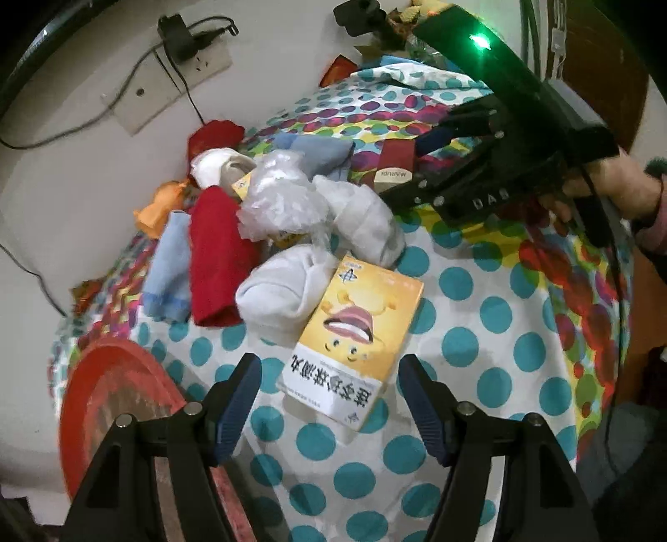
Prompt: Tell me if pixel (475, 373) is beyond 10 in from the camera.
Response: no

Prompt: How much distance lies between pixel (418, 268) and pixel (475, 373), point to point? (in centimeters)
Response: approximately 7.9 cm

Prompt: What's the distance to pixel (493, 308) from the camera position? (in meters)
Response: approximately 0.141 m

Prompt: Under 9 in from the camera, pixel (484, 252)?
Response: yes

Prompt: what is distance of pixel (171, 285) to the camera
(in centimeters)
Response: approximately 18.4 cm

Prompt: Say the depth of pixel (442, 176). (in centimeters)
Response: approximately 13.1 cm

